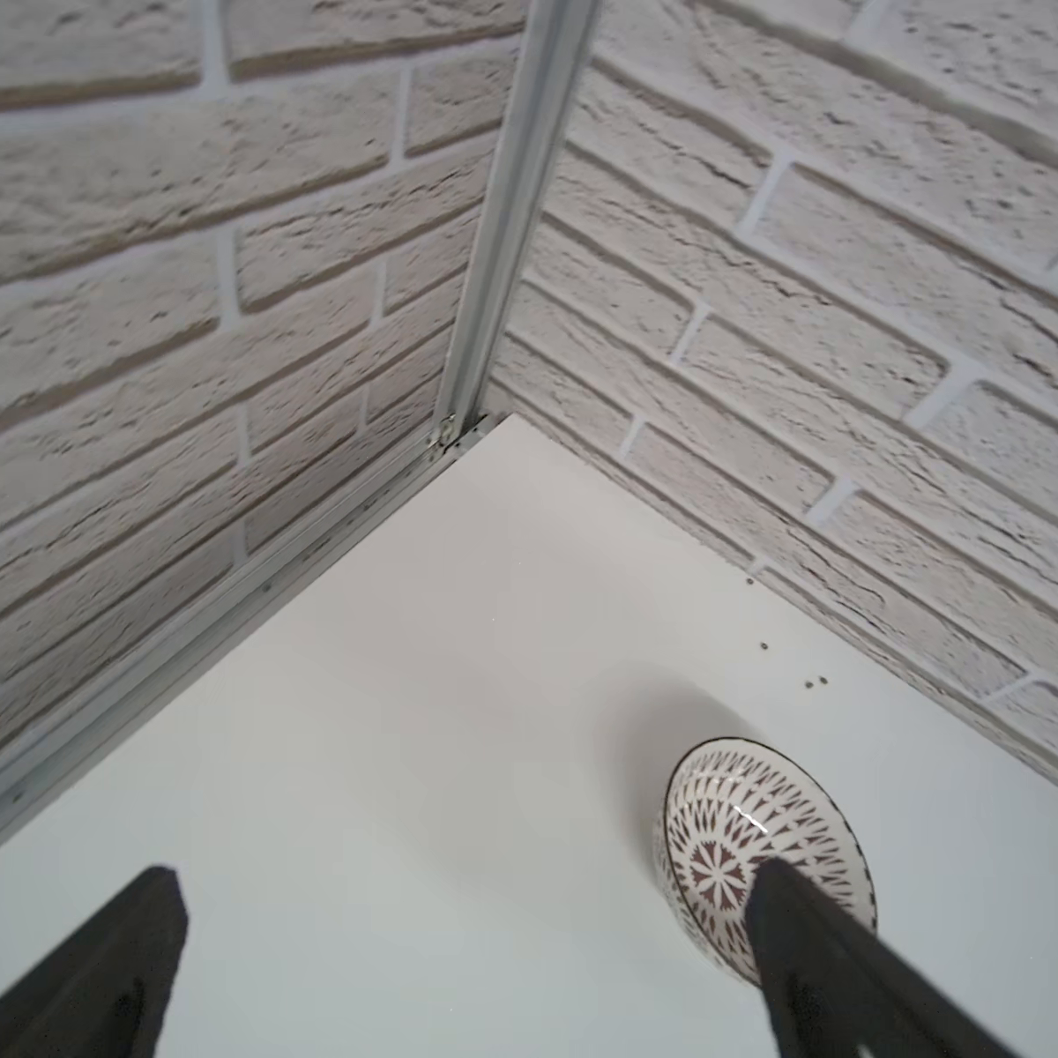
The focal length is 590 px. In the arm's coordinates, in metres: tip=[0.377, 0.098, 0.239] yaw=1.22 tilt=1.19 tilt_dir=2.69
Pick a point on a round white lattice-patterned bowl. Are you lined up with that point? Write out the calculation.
Round white lattice-patterned bowl: pixel (746, 809)
Where the gripper would land if lowered straight down: (343, 1010)
Error right in the picture: about 0.222 m
Error up in the picture: about 0.093 m
Picture right, in the arm's axes = (cos(yaw), sin(yaw)) = (cos(1.22), sin(1.22)) = (0.344, 0.939)
Picture up, in the arm's axes = (-sin(yaw), cos(yaw)) = (-0.939, 0.344)
Move = error right * picture right + error up * picture up = 0.222 * (0.344, 0.939) + 0.093 * (-0.939, 0.344) = (-0.011, 0.240) m
Goal = tip + move = (0.377, 0.098) + (-0.011, 0.240) = (0.366, 0.338) m
Length of the move = sqrt((-0.011)^2 + 0.240^2) = 0.240 m
Lined up (within 0.02 m)? 0.240 >= 0.02, so no
